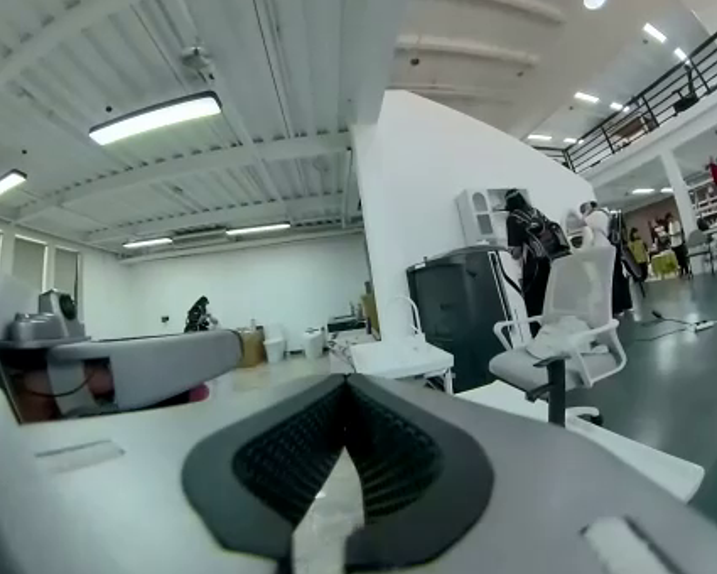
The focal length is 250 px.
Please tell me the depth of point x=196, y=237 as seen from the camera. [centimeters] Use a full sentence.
The estimated depth of point x=196, y=237 from the camera is 430.8 centimeters.
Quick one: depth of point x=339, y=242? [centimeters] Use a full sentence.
Measured from the camera, point x=339, y=242 is 525.2 centimeters away.
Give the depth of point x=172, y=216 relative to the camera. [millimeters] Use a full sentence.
Relative to the camera, point x=172, y=216 sits at a depth of 3654 millimeters.
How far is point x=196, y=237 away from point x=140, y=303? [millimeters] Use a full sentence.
Going straight from point x=196, y=237 to point x=140, y=303 covers 2234 millimeters.
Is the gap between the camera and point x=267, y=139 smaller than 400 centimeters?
Yes
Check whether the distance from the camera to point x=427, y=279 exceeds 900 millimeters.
Yes
